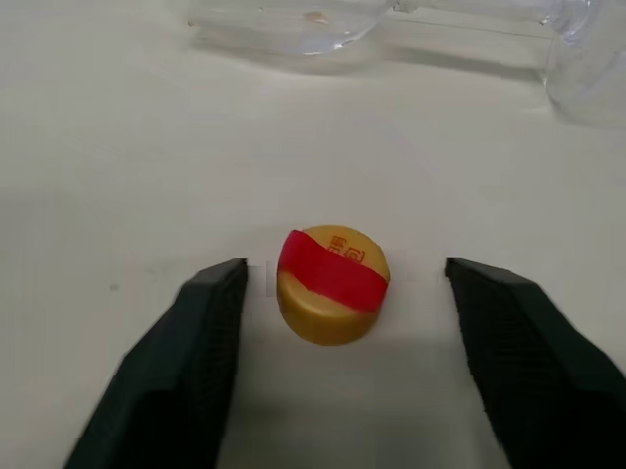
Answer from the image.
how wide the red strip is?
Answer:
~10mm.
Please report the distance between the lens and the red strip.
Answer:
~90mm.
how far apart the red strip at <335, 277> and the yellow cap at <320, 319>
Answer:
~10mm.
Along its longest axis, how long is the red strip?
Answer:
~27mm.
